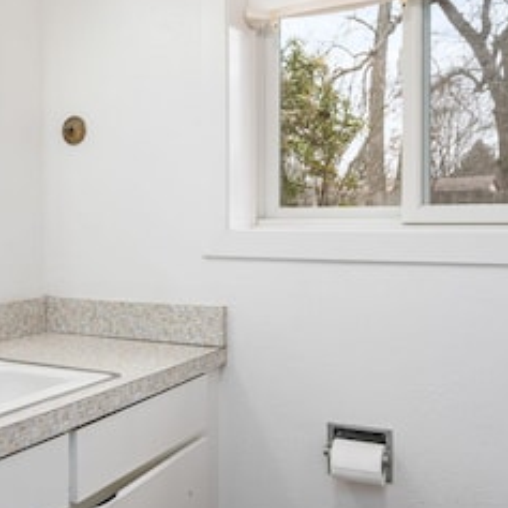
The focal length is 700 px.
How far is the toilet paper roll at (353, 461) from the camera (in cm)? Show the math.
Edge pixels: (328, 461), (385, 461)
Physical span ≈ 13.1 cm
Span in pixels = 385 − 328 = 57 px
Distance from the camera = focal length × physical span / span in pixels = 700 × 13.1 / 57 = 160.9 cm
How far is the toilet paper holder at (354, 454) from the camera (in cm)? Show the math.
Edge pixels: (324, 453), (393, 453)
Physical span ≈ 16.6 cm
Span in pixels = 393 − 324 = 69 px
Distance from the camera = focal length × physical span / span in pixels = 700 × 16.6 / 69 = 168.4 cm
